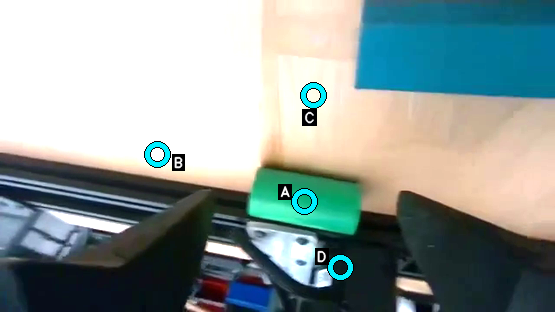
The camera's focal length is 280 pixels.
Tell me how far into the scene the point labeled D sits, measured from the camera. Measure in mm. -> 171
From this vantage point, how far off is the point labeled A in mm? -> 157
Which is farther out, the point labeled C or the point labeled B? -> point labeled B
